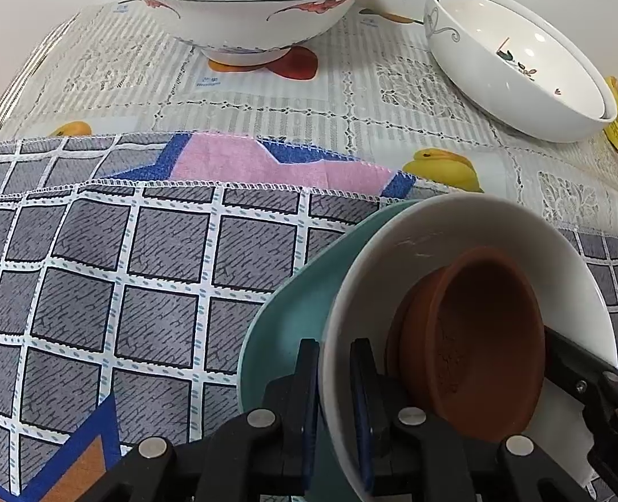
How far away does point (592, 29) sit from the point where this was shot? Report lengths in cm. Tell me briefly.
Along the camera's viewing axis, point (592, 29) is 26.3 cm out.
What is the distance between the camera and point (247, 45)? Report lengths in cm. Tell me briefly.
The distance between the lens and point (247, 45) is 18.7 cm.
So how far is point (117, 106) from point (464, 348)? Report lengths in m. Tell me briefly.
In the real scene, point (117, 106) and point (464, 348) are separated by 0.250 m, point to point.
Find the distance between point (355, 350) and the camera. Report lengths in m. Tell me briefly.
In camera coordinates, point (355, 350) has a depth of 0.101 m.
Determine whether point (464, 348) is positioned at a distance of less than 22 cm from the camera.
Yes.
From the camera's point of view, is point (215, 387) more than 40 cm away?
No.
